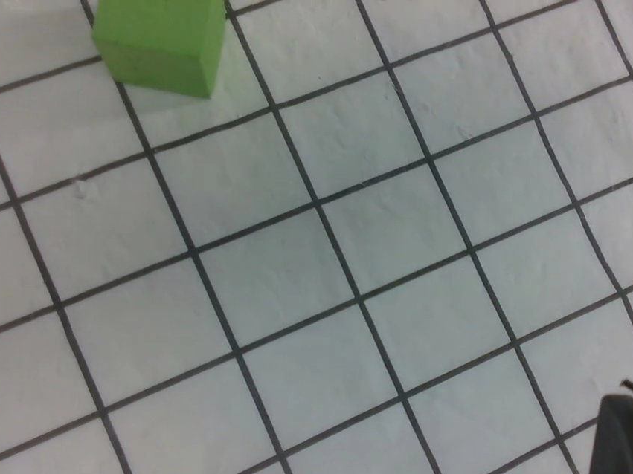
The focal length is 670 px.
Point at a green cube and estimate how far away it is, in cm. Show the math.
Position in the image: (159, 44)
Edge pixels: (97, 49), (222, 49)
Size in pixels = 222 − 97 = 125 px
Real size ≈ 4.1 cm
Distance from the camera = focal length × real size ÷ size in pixels = 670 × 4.1 ÷ 125 = 22.0 cm
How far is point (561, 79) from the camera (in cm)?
26.7
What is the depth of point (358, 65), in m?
0.255
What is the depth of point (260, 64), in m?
0.249
